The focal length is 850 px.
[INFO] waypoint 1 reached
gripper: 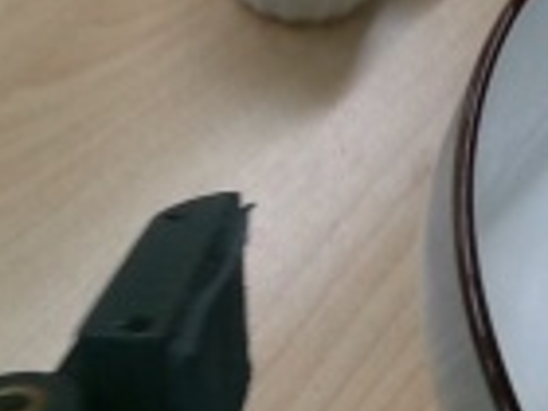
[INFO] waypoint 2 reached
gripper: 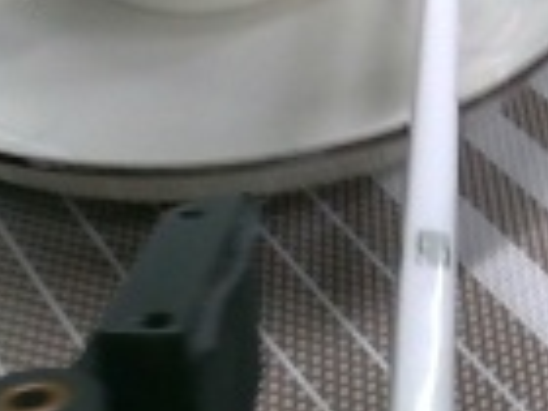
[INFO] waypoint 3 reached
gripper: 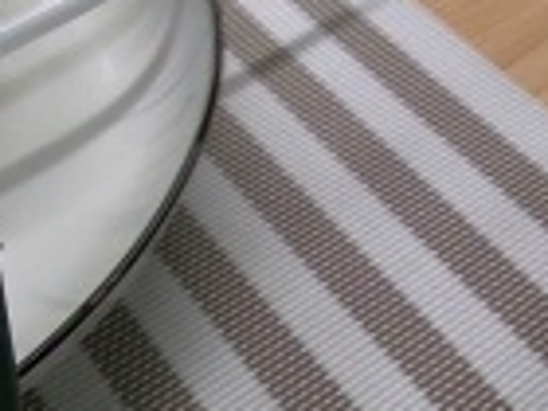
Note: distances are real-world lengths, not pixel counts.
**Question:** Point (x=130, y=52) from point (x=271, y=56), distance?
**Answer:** The straight-line distance between point (x=130, y=52) and point (x=271, y=56) is 3.5 centimetres.

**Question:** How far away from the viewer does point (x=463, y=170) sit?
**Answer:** The estimated depth of point (x=463, y=170) from the camera is 18.6 centimetres.

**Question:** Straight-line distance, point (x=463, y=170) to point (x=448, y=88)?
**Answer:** distance from point (x=463, y=170) to point (x=448, y=88) is roughly 2.6 centimetres

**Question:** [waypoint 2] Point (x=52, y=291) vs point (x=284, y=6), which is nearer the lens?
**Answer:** From the camera's viewpoint, the closer of point (x=52, y=291) and point (x=284, y=6) is point (x=52, y=291).

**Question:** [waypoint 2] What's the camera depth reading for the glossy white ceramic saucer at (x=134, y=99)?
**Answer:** The glossy white ceramic saucer at (x=134, y=99) lies at roughly 17.1 centimetres from the camera.

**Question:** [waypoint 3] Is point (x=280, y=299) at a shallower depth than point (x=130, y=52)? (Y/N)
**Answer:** Y

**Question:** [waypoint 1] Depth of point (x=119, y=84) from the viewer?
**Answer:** Point (x=119, y=84) is at a depth of 27.3 centimetres.

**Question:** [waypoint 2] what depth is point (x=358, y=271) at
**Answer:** Seen from the camera, point (x=358, y=271) lies at a depth of 15.2 centimetres.

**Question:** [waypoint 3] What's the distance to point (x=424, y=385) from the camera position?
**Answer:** Point (x=424, y=385) sits 15.5 centimetres from the camera.

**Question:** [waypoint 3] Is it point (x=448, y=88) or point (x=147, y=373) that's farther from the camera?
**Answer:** Between point (x=448, y=88) and point (x=147, y=373), the one lying at greater depth is point (x=448, y=88).

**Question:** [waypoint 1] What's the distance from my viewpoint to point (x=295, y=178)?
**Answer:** Point (x=295, y=178) appears at a camera distance of 26.2 centimetres.

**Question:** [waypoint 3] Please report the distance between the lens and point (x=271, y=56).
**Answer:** Along the camera's viewing axis, point (x=271, y=56) is 21.2 centimetres out.

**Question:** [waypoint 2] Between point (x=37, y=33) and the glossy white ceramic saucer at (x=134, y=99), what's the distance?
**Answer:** Point (x=37, y=33) and the glossy white ceramic saucer at (x=134, y=99) are 3.2 centimetres apart.

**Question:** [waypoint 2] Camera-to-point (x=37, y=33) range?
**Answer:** The estimated depth of point (x=37, y=33) from the camera is 18.7 centimetres.

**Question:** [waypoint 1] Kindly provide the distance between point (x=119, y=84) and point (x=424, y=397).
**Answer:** The vector from point (x=119, y=84) to point (x=424, y=397) has a length of 13.4 centimetres.

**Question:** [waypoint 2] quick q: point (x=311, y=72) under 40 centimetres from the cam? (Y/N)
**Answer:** Y

